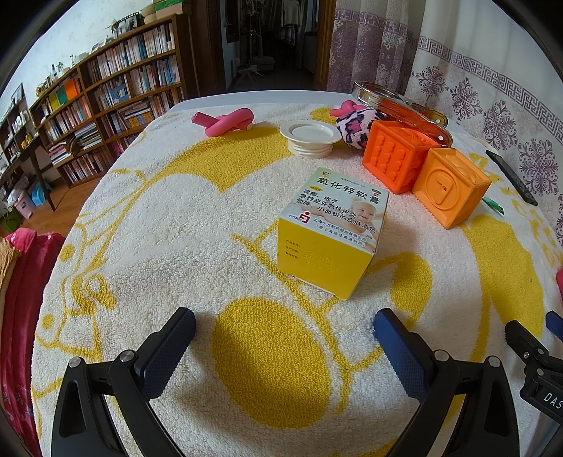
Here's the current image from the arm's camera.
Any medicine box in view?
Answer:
yes
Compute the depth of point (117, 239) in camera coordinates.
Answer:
Approximately 5.6 inches.
